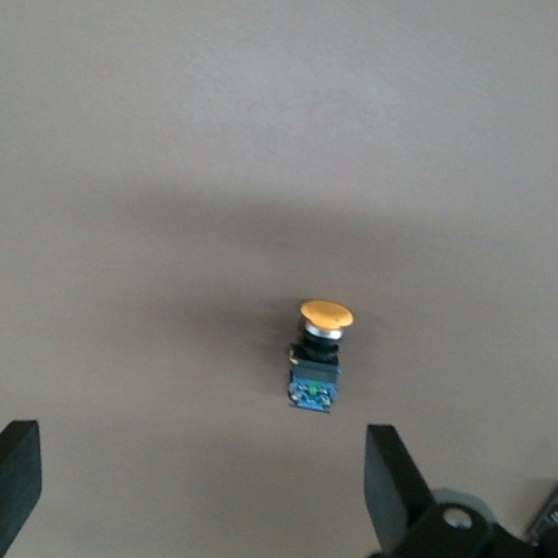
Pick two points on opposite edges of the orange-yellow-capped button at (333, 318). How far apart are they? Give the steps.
Real span ≈ 3.8 cm
Edges: (302, 308), (351, 324)
Apparent span = sqrt((351 - 302)^2 + (324 - 308)^2) = 52 px
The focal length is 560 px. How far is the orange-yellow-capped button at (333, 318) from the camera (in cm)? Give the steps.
Distance from the camera = focal length * real span / apparent span = 560 * 3.8 / 52 = 40.9 cm
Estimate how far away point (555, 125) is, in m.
0.397
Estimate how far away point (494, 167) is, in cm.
40.6
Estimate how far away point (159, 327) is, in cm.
45.1
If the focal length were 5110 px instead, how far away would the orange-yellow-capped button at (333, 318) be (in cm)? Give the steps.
Distance from the camera = focal length * real span / apparent span = 5110 * 3.8 / 52 = 373.4 cm
